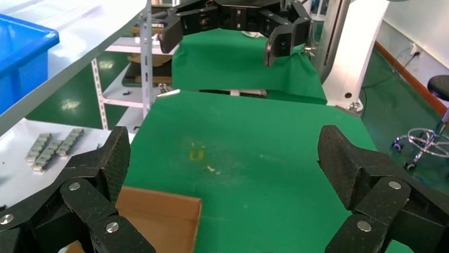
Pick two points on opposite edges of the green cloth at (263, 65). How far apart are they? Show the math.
Real size ≈ 64.5 cm
Edges: (173, 56), (315, 71)
Size in the image = √((315 - 173)² + (71 - 56)²) = 143 px
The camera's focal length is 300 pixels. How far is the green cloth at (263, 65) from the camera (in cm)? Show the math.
Distance from the camera = focal length · real size / size in the image = 300 · 64.5 / 143 = 135.3 cm
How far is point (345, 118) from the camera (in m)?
0.834
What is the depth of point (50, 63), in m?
0.422
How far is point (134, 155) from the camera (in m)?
0.675
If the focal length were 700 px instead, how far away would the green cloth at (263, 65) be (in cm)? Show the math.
Distance from the camera = focal length · real size / size in the image = 700 · 64.5 / 143 = 315.7 cm
